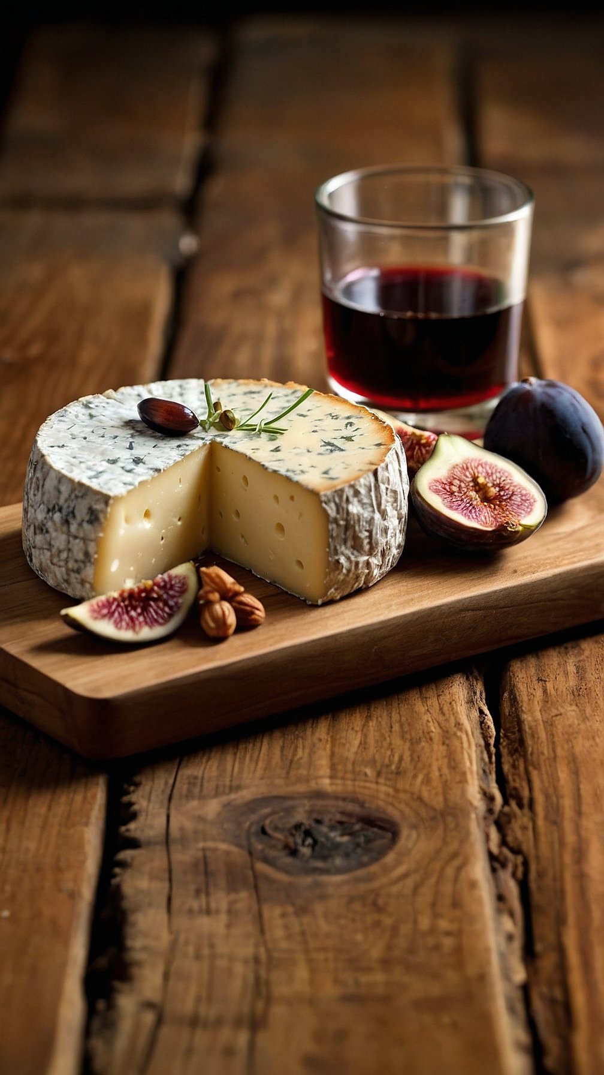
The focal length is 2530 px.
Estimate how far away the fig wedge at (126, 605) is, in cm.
84.9
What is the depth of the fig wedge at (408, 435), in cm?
94.1
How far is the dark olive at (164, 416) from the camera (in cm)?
89.3
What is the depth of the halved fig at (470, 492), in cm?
89.8
